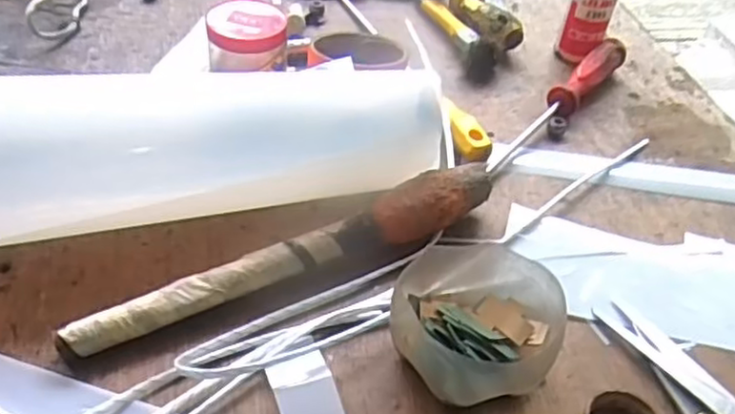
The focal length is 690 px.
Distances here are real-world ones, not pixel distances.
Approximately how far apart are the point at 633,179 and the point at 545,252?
12.9 centimetres

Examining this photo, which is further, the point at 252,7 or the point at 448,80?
the point at 448,80

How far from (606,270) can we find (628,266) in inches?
0.69

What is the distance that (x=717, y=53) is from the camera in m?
2.28

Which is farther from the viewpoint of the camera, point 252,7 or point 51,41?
point 51,41

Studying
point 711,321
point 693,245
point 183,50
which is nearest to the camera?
point 711,321

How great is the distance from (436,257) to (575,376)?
108 millimetres

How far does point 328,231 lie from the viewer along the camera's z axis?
436 millimetres

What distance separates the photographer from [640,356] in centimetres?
41.1

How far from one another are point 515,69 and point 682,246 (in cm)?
24.6

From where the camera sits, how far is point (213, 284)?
40.5cm

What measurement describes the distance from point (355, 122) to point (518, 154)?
0.14 m

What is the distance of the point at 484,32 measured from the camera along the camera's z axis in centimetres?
66.4

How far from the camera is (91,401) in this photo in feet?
1.17

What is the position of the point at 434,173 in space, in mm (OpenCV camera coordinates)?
(45, -22, 470)

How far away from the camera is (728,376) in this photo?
411mm

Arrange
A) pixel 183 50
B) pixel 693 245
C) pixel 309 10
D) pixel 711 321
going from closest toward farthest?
pixel 711 321, pixel 693 245, pixel 183 50, pixel 309 10

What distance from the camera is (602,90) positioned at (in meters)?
0.64

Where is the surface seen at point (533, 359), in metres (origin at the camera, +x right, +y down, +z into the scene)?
(0.090, 0.083, 0.372)

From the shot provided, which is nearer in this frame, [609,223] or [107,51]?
[609,223]

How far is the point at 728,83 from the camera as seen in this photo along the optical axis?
2.11 m

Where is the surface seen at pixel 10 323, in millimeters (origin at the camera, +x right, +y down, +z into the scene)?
(-210, 69, 398)

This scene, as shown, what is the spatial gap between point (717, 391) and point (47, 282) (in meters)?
0.40
